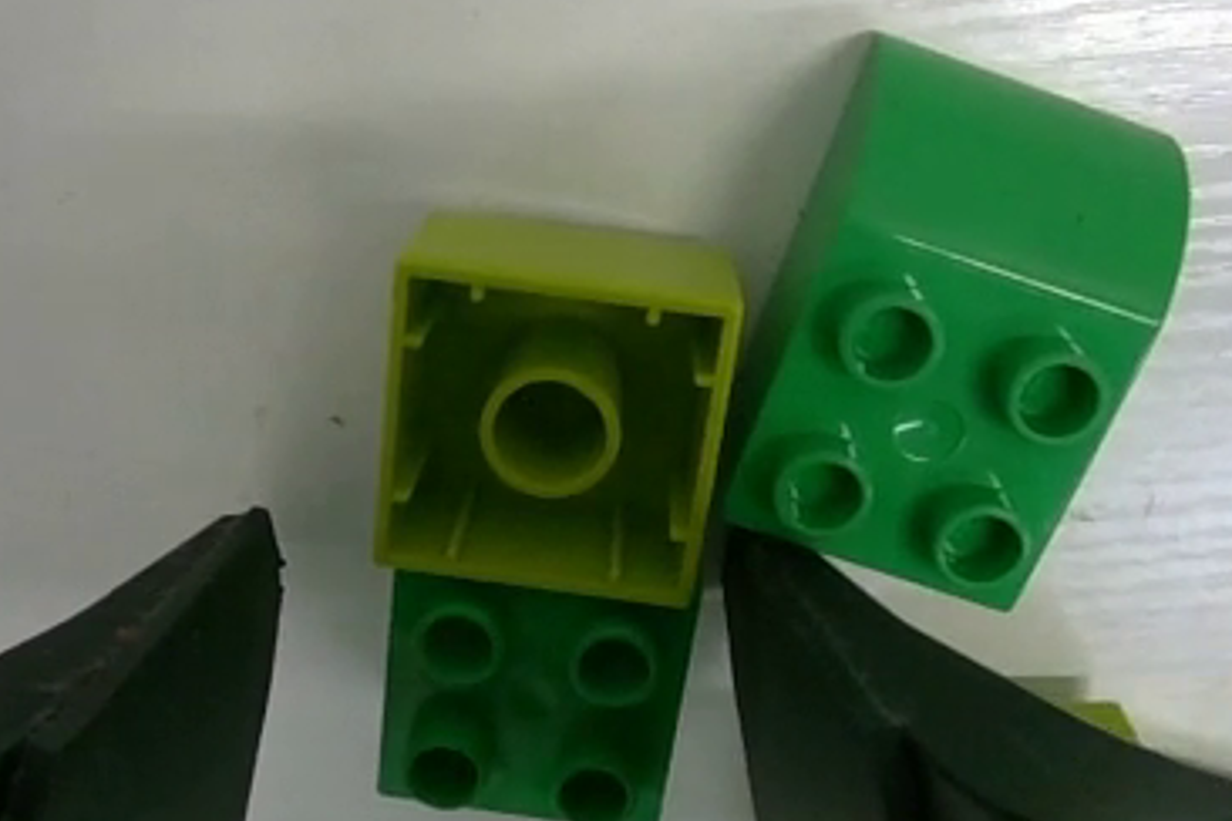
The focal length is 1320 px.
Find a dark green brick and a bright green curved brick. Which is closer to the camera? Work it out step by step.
Dark green brick: pixel (516, 701), depth ≈ 13.8 cm
Bright green curved brick: pixel (967, 331), depth ≈ 11.7 cm
Comparison: 11.7 < 13.8
Answer: bright green curved brick
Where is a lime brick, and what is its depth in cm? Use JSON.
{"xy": [560, 408], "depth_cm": 12.9}
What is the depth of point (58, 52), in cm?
13.6
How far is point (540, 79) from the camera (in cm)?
13.3
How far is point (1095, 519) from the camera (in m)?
0.145
